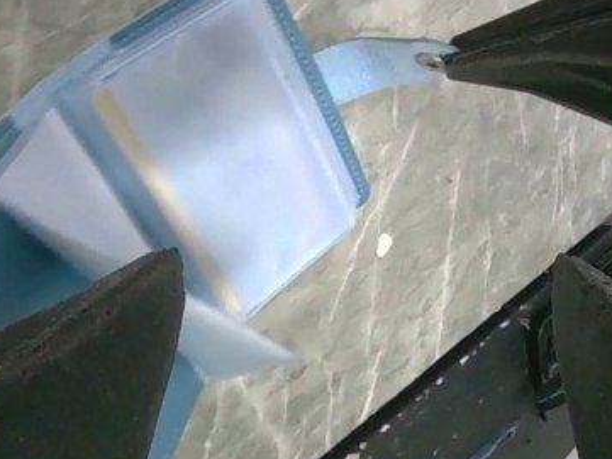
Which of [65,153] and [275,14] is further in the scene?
[275,14]

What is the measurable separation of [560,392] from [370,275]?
0.18m

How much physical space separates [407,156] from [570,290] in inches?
7.68

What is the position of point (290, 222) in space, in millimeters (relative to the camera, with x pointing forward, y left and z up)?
(252, 4, 3)

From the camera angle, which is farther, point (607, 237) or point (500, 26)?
point (607, 237)

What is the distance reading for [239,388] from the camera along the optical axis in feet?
0.90

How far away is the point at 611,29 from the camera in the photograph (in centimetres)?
18.4

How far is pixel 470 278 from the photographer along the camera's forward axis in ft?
1.20

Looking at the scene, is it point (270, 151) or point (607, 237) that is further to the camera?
point (607, 237)

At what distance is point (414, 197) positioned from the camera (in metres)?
0.32

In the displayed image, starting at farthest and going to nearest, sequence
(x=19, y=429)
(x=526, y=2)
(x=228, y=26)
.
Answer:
(x=526, y=2) > (x=228, y=26) > (x=19, y=429)

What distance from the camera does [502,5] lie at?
0.35 meters

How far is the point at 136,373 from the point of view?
0.13 m

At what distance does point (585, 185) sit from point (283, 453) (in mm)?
255

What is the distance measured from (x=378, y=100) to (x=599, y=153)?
209 mm

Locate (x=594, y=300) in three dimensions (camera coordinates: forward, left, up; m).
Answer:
(0.112, -0.046, -0.011)

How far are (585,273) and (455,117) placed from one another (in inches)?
8.79

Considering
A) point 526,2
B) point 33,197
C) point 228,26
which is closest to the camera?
point 33,197

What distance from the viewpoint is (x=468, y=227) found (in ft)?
1.17

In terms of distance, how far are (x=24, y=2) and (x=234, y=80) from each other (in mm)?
62

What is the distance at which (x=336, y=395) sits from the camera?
1.016 ft

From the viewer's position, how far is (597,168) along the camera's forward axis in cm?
44.1

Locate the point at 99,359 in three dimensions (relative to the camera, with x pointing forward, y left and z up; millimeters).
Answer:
(112, 29, -19)
